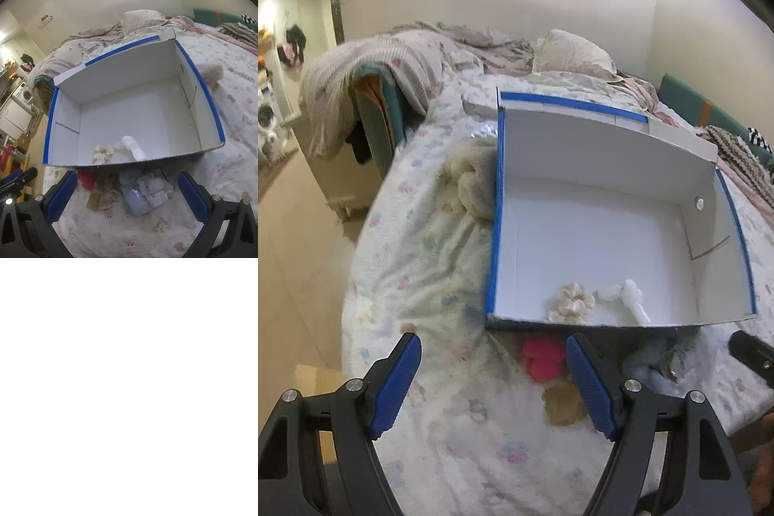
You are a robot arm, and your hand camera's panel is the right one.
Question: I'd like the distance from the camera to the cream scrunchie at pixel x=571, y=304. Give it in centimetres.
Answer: about 26 centimetres

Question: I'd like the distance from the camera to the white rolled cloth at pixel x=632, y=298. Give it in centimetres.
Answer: about 28 centimetres

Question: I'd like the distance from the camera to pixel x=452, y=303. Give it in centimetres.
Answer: about 27 centimetres

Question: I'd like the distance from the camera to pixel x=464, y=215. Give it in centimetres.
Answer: about 35 centimetres

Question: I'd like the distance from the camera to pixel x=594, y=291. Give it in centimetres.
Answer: about 30 centimetres

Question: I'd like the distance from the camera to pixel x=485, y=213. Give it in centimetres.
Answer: about 33 centimetres

